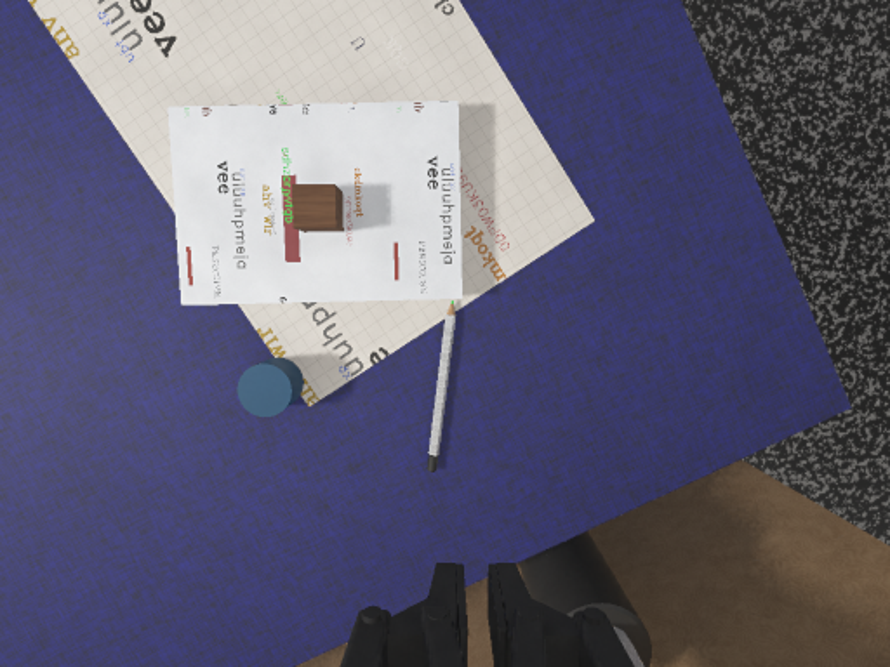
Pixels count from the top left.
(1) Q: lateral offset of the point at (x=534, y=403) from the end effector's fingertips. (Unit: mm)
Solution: 68mm right.
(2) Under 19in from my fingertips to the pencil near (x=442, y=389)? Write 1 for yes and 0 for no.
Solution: 1
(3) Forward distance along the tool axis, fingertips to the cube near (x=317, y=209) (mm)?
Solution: 247mm.
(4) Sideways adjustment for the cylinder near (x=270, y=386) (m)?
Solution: 0.141m left.
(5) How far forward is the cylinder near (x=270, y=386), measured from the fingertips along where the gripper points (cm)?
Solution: 26.0cm.
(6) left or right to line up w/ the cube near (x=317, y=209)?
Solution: Left.
